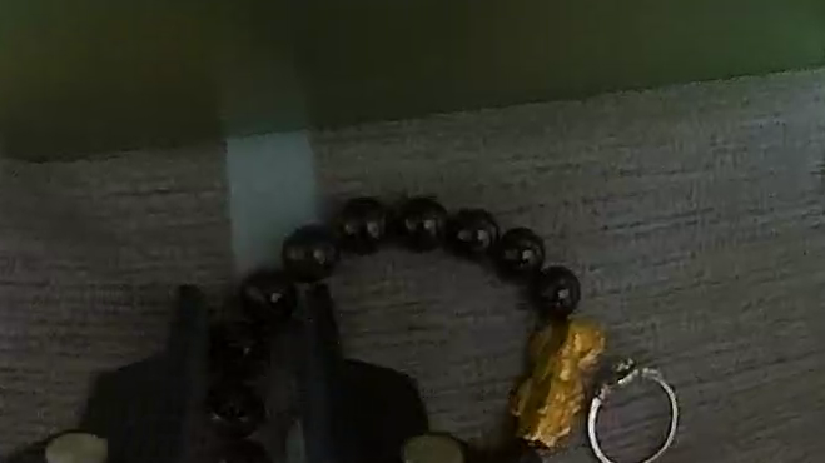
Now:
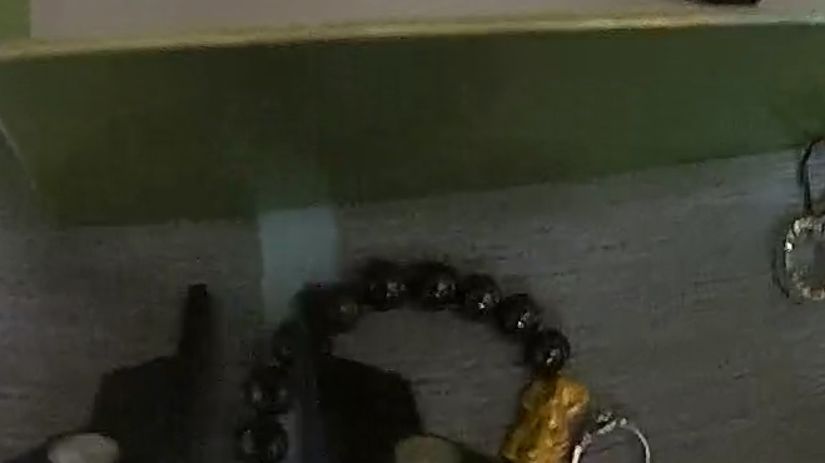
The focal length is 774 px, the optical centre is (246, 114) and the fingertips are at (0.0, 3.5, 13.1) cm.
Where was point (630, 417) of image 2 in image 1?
[653, 365]
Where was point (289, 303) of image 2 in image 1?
[262, 248]
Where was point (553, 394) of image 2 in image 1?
[565, 342]
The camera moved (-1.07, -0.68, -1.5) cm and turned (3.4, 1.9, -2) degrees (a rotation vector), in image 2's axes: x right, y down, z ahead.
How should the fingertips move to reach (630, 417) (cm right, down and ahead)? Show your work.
Match in image 1: (653, 365)
Lens distortion: too large to triangulate
Depth by eye ≈ 14.0 cm
Right of the camera ≈ 8.1 cm
Down from the camera ≈ 6.4 cm
From the fingertips = (right, down, depth) − fingertips = (8.1, 6.4, 14.0) − (0.0, 3.5, 13.1) = (8.1, 2.9, 0.9) cm
Is that point where the fingertips would close? no
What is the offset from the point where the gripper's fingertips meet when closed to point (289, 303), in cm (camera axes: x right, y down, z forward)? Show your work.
Match in image 1: (262, 248)
Lens distortion: small
Without the rotation = (262, 248) rotated by (-3.4, -1.9, 2) degrees = (231, 296)
Shift in x = 231 − 289 = -58 px
Pixels from centre = 231 − 246 = -15 px
Depth = (focal length × move right − pixels from centre × move ahead) / shift = (774 × (-1.07) − (-15) × (-1.5)) / (-58) = (-828.18 − 22.5) / (-58) = -850.68 / (-58) = 14.7 cm
Right of the camera = (x − centre x) × depth / focal length = (289 − 246) × 14.7 / 774 = 0.8 cm
Down from the camera = (y − centre y) × depth / focal length = (303 − 114) × 14.7 / 774 = 3.6 cm
From the fingertips = (right, down, depth) − fingertips = (0.8, 3.6, 14.7) − (0.0, 3.5, 13.1) = (0.8, 0.1, 1.6) cm
Is that point where the fingertips would close? no
